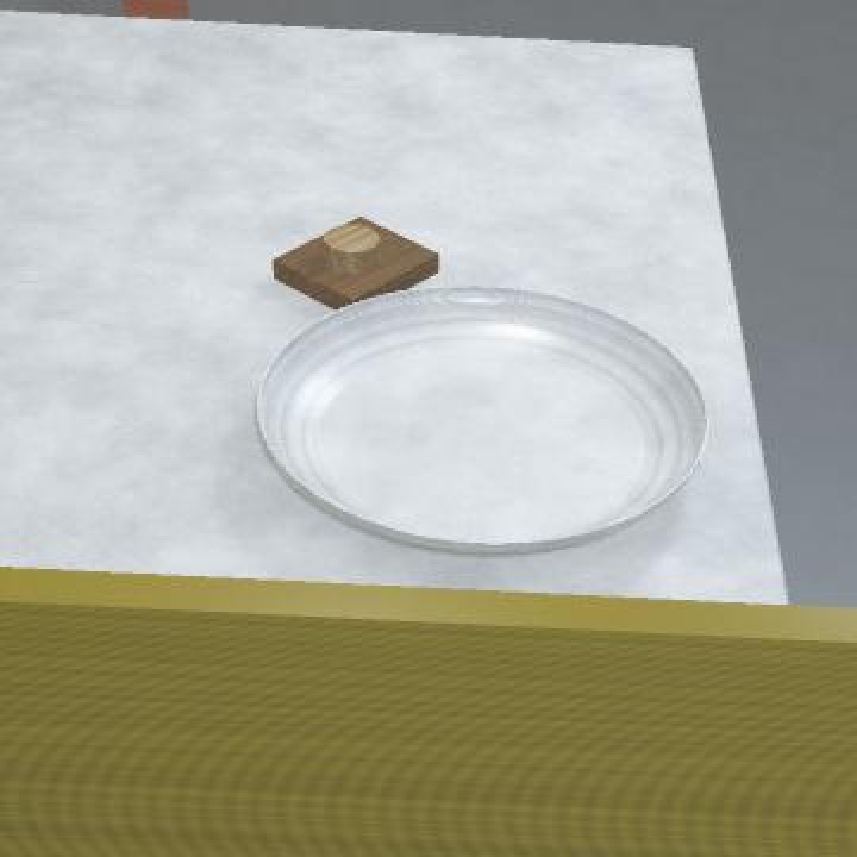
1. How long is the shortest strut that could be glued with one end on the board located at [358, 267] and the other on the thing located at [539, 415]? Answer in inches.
1
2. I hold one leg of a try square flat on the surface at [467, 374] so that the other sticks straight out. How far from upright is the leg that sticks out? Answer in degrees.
0
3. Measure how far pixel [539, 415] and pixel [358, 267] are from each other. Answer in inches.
7
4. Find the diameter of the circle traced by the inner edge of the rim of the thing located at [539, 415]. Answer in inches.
10
